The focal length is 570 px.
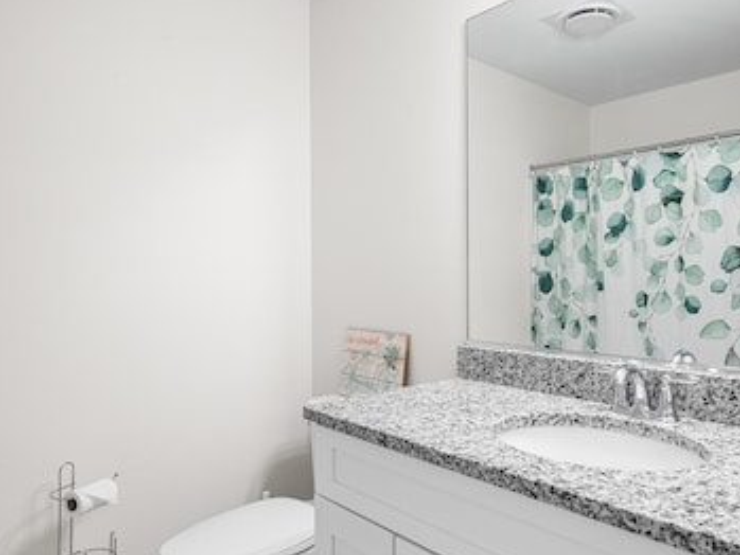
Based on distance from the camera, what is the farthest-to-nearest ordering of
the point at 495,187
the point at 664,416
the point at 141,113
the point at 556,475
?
the point at 141,113 > the point at 495,187 > the point at 664,416 > the point at 556,475

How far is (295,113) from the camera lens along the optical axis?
2428 millimetres

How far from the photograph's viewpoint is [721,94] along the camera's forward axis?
1.13 metres

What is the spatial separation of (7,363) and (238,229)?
83cm

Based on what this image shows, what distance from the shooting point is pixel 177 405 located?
217 centimetres

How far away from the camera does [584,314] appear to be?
144 centimetres

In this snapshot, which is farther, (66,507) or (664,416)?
(66,507)

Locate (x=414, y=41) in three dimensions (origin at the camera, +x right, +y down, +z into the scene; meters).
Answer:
(0.16, -0.81, 1.92)

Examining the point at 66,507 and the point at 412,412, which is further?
the point at 66,507

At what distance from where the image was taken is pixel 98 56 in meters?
2.01

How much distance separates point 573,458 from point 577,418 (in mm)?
90

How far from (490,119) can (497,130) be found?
4 centimetres

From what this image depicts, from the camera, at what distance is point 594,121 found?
1385mm

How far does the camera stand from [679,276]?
48.5 inches

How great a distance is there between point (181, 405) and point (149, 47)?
1272 mm

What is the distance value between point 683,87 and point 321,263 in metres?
1.55

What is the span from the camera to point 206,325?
2.23 m

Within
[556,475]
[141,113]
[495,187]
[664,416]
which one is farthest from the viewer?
[141,113]

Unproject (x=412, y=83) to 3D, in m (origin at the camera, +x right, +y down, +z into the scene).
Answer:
(0.16, -0.67, 1.93)

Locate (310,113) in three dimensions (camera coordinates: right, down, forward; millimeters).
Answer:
(-232, -701, 2459)

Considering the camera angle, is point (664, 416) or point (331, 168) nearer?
point (664, 416)

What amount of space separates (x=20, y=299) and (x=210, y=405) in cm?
71

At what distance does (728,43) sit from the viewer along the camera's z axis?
1109 mm
